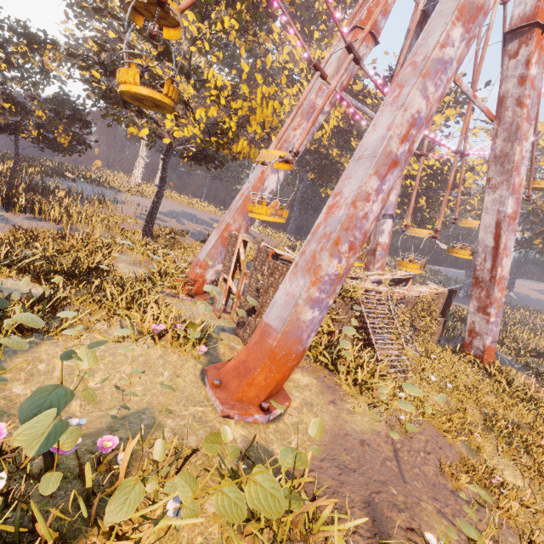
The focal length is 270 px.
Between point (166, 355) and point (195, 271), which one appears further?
point (195, 271)

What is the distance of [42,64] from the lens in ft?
60.6

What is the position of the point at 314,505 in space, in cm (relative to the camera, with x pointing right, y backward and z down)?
(64, -411, 353)

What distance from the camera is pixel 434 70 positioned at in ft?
27.5

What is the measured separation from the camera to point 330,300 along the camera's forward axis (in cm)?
814

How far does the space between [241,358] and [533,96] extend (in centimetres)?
1625

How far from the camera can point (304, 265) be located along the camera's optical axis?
26.8 ft

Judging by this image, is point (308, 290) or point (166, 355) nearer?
point (308, 290)

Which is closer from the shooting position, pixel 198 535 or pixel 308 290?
pixel 198 535

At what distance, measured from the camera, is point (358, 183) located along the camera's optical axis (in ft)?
26.6

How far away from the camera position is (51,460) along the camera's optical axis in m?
3.87

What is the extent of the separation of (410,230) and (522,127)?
653 centimetres

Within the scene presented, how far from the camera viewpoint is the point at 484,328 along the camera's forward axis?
14852 millimetres

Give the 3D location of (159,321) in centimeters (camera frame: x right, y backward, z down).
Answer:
(-399, -963, 176)

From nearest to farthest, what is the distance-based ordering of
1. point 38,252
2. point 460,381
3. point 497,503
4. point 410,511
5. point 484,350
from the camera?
point 410,511 < point 497,503 < point 460,381 < point 38,252 < point 484,350

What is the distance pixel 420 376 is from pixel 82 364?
41.1 feet

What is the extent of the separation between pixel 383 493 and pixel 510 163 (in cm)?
1462

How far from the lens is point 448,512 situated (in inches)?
238

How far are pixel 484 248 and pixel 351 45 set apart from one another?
11557 millimetres

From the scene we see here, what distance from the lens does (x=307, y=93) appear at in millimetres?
11727

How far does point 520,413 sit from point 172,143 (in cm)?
2495

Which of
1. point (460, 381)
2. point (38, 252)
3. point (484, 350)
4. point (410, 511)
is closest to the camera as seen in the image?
point (410, 511)

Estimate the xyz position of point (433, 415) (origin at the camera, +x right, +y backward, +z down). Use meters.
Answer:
(5.63, -9.45, 4.98)
